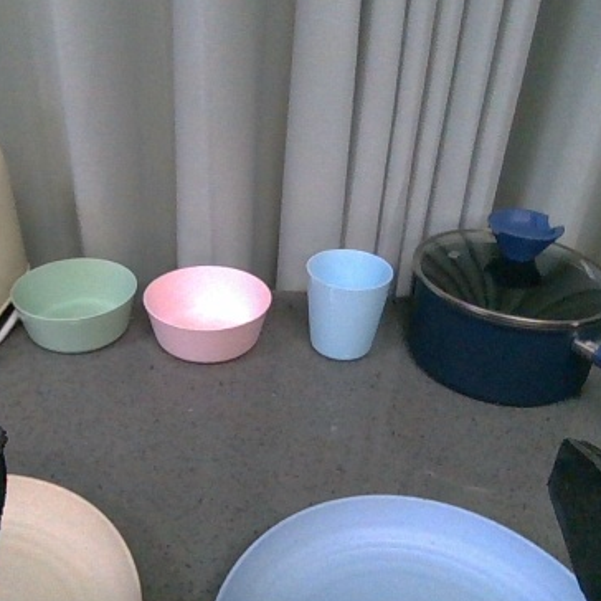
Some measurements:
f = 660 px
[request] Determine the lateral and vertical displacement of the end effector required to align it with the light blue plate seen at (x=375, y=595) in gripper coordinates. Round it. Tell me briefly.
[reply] It's 8 cm right and 27 cm down.
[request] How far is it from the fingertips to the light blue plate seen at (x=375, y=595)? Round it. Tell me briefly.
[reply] That's about 33 cm.
